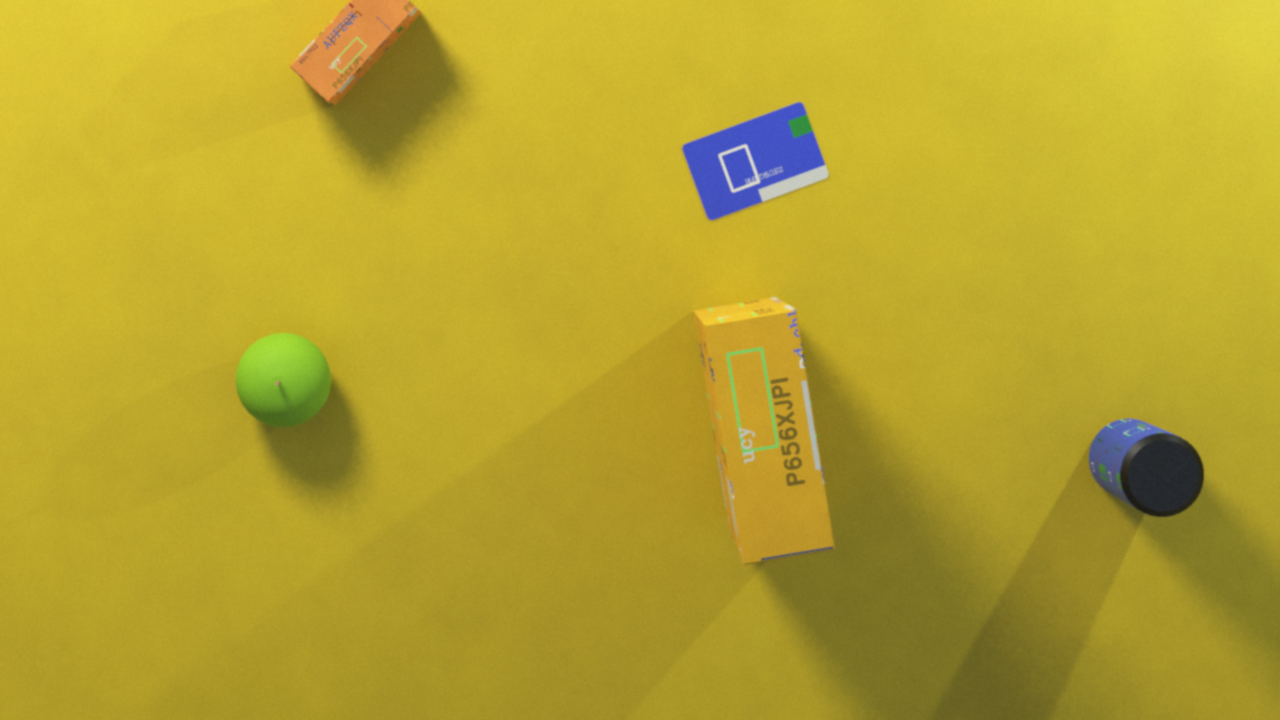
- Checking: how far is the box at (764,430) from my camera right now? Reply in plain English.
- Relative to the camera, the box at (764,430) sits at a depth of 185 cm.
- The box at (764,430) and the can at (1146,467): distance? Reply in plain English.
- Measured point to point, the box at (764,430) and the can at (1146,467) are 26 cm apart.
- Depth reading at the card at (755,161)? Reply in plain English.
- The distance between the lens and the card at (755,161) is 206 cm.
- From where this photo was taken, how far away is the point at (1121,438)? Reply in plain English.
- From where the picture was taken, the point at (1121,438) is about 199 cm away.
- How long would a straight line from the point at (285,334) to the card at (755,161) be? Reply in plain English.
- The estimated distance from the card at (755,161) to the point at (285,334) is 33 cm.
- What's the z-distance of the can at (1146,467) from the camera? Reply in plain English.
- Looking through the camera, the can at (1146,467) is about 194 cm away.
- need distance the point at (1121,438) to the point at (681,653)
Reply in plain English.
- The point at (681,653) lies at a distance from the point at (1121,438) of about 33 cm.
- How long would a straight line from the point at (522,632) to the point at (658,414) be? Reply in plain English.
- The direct distance between the point at (522,632) and the point at (658,414) works out to 17 cm.
